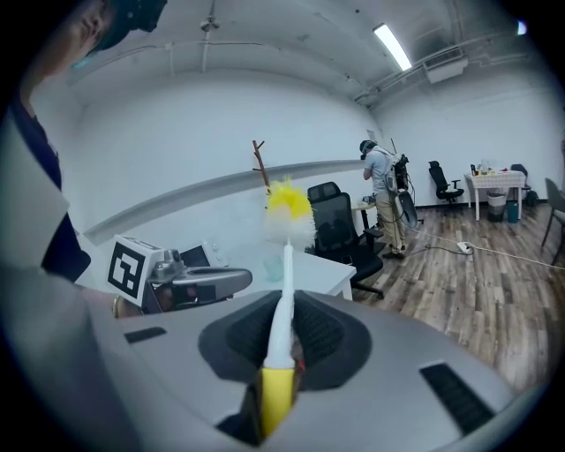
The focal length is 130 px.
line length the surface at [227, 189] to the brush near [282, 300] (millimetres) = 1374
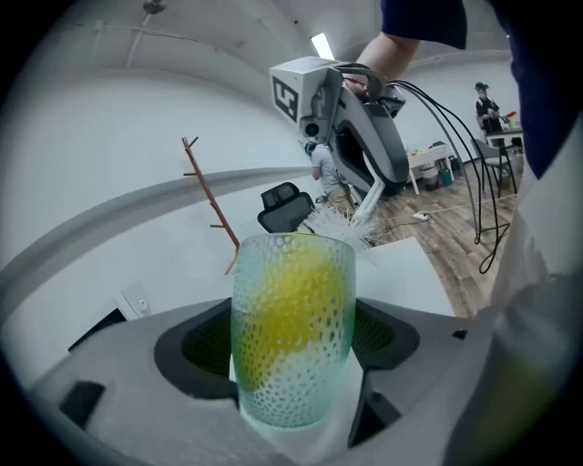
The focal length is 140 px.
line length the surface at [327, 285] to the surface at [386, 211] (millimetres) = 2801
